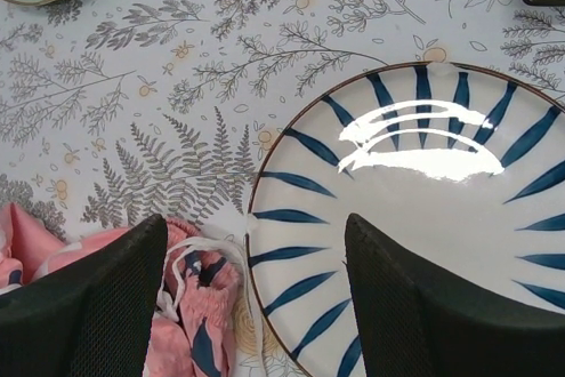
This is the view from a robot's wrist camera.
Should the camera swing right or left to carry the pink patterned cloth seen at x=5, y=249 away from the centre of the view? Answer in JSON.
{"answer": "right"}
Sharing only one half of the picture, right or left, which half would mostly leave out the pink patterned cloth seen at x=5, y=249? Answer in JSON.
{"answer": "right"}
